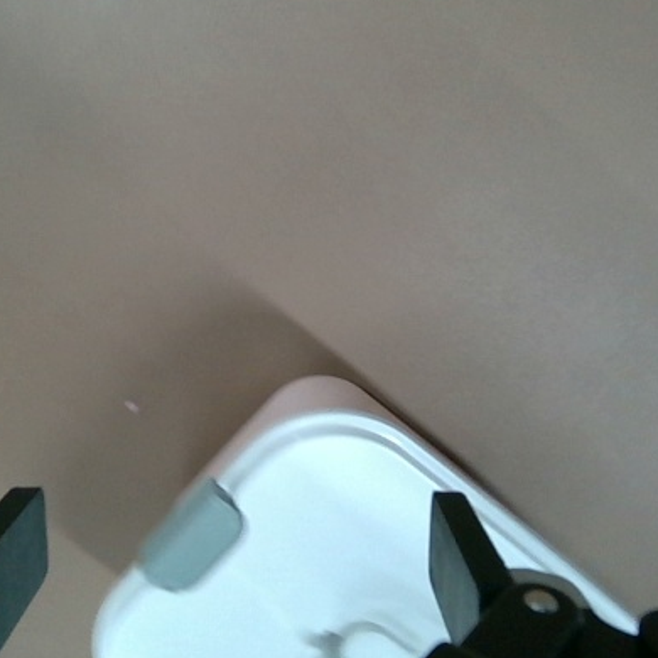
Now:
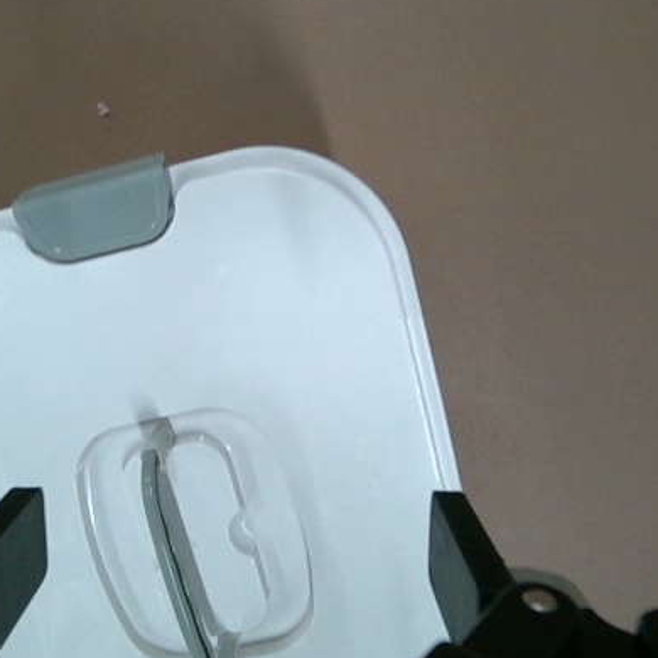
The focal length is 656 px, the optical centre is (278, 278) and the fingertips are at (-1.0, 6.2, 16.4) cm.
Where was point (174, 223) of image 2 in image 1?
[251, 520]
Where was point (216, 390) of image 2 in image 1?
[344, 593]
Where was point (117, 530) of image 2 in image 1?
out of view
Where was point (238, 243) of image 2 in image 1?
[299, 503]
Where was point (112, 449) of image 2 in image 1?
out of view
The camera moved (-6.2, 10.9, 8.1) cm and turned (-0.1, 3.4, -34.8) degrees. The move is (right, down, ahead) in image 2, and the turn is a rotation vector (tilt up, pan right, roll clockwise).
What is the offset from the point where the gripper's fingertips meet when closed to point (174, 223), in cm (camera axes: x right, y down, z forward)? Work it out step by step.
In image 1: (251, 520)
Lens distortion: small
Corrected for the turn = (251, 520) rotated by (0.1, -3.4, 34.8) degrees = (80, 450)
Shift in y = 450 - 223 = 227 px
Pixels from centre = 450 - 278 = 172 px
Depth = (focal length * move down - pixels from centre * move ahead) / shift = (656 * 10.9 - 172 * 8.1) / 227 = (7150.4 - 1393.2) / 227 = 5757.2 / 227 = 25.4 cm
Right of the camera = (x - centre x) * depth / focal length = (174 - 278) * 25.4 / 656 = -4.0 cm
Down from the camera = (y - centre y) * depth / focal length = (223 - 278) * 25.4 / 656 = -2.1 cm
Offset = (right, down, depth) - fingertips = (-4.0, -2.1, 25.4) - (-1.0, 6.2, 16.4) = (-3.0, -8.3, 9.0) cm
Would the fingertips close on that exact spot? no
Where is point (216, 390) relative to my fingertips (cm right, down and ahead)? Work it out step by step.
In image 1: (344, 593)
Lens distortion: small
Corrected for the turn = (344, 593) rotated by (0.1, -3.4, 34.8) degrees = (116, 563)
Shift in y = 563 - 390 = 173 px
Pixels from centre = 563 - 278 = 285 px
Depth = (focal length * move down - pixels from centre * move ahead) / shift = (656 * 10.9 - 285 * 8.1) / 173 = (7150.4 - 2308.5) / 173 = 4841.9 / 173 = 28.0 cm
Right of the camera = (x - centre x) * depth / focal length = (216 - 278) * 28.0 / 656 = -2.6 cm
Down from the camera = (y - centre y) * depth / focal length = (390 - 278) * 28.0 / 656 = 4.8 cm
Offset = (right, down, depth) - fingertips = (-2.6, 4.8, 28.0) - (-1.0, 6.2, 16.4) = (-1.6, -1.4, 11.6) cm
Would the fingertips close on that exact spot? no
